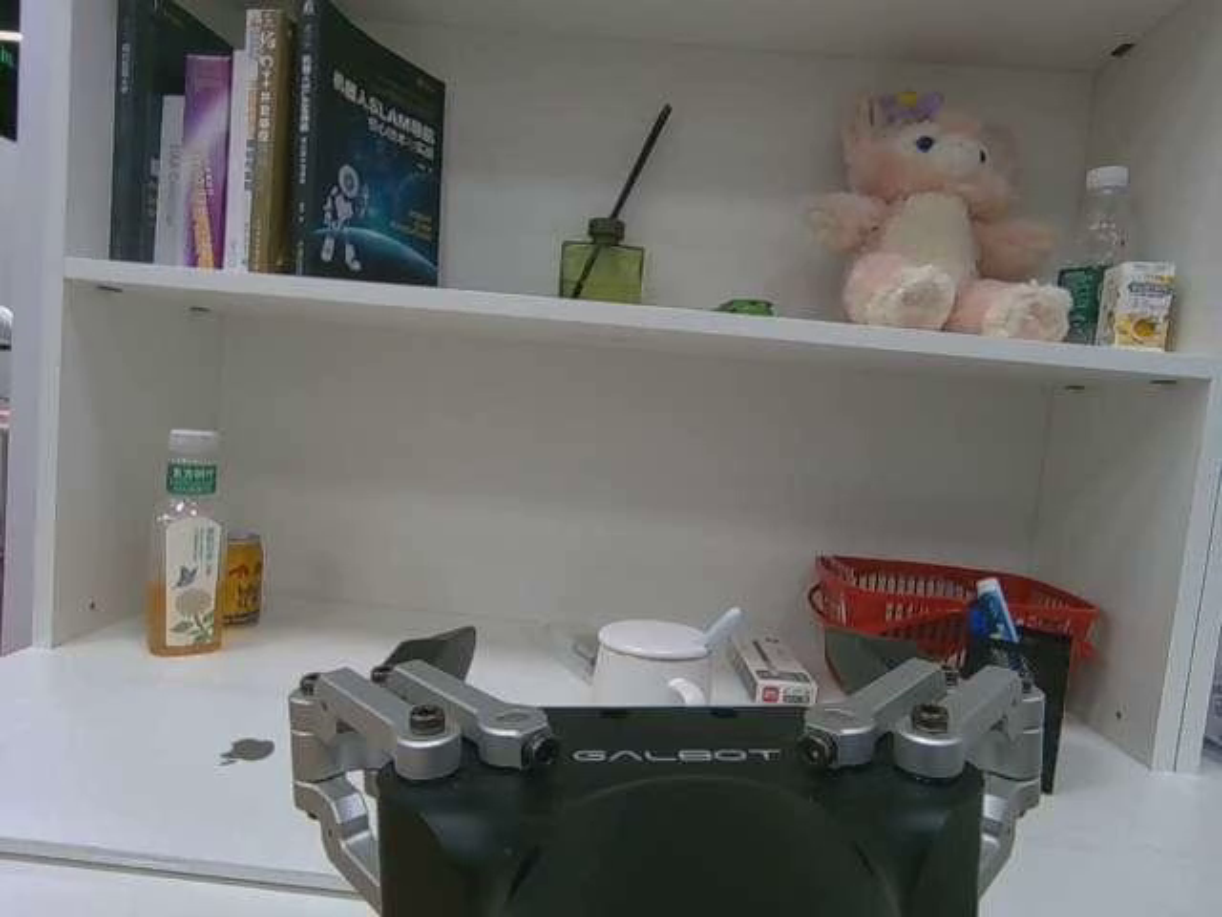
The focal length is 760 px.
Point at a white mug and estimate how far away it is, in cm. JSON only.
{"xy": [650, 660], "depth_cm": 50.9}
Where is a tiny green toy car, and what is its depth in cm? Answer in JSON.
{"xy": [745, 308], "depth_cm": 60.8}
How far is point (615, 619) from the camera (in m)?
0.87
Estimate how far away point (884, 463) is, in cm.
84.0
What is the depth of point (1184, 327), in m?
0.63
